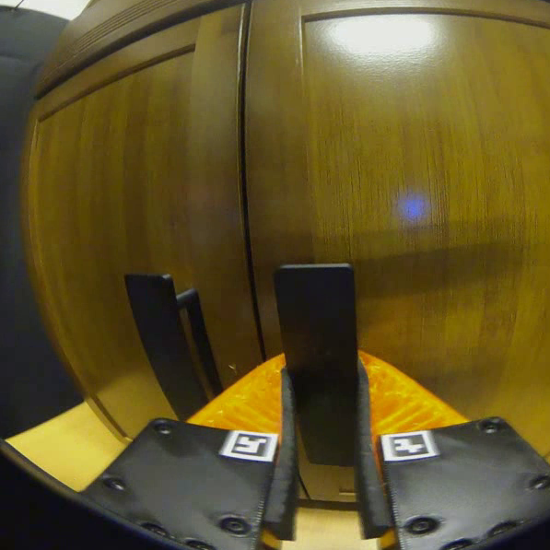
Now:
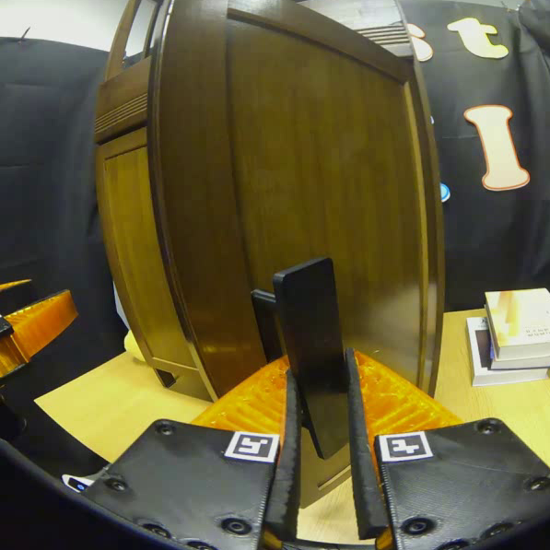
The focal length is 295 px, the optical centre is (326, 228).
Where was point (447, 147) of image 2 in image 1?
hidden
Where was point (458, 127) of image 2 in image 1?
hidden
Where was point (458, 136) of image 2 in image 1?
hidden
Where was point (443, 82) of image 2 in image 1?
hidden
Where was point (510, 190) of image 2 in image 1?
out of view
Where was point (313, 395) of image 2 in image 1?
on the gripper
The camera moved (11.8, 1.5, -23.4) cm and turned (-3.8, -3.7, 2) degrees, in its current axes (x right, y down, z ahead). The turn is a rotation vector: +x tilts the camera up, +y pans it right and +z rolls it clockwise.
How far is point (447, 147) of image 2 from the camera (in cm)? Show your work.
Match in image 1: hidden, so can't triangulate
Depth by eye ≈ 86.9 cm
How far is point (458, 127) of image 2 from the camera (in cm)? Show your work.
Match in image 1: hidden, so can't triangulate
Depth by eye ≈ 85.5 cm
